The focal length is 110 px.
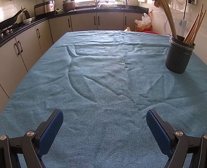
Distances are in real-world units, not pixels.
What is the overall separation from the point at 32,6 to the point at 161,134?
7.991 ft

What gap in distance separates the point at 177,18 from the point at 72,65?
0.56 meters

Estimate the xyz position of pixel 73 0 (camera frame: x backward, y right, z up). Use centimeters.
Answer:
(-138.4, -50.8, 138.6)

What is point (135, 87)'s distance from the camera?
9.62 inches

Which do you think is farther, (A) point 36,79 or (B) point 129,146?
(A) point 36,79

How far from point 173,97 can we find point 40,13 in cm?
180.7

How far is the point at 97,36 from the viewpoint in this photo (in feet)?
1.69

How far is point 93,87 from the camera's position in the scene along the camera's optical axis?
0.800 feet

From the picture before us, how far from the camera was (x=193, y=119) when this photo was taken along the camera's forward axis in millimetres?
164

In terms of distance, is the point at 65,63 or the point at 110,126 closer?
the point at 110,126

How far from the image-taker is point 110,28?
1401 mm

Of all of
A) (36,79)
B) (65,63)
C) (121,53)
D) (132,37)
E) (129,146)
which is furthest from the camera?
(132,37)

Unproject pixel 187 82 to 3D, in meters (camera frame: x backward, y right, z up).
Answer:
(-0.252, 0.245, 0.003)

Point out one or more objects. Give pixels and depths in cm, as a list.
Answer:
- dark perforated utensil holder [179,54]: 24.8 cm
- wrinkled blue cloth [106,85]: 24.9 cm

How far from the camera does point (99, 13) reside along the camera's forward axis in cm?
125.8

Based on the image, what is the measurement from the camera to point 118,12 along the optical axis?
1236 mm

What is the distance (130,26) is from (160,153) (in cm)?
156.1

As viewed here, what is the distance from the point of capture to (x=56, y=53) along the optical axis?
1.249ft
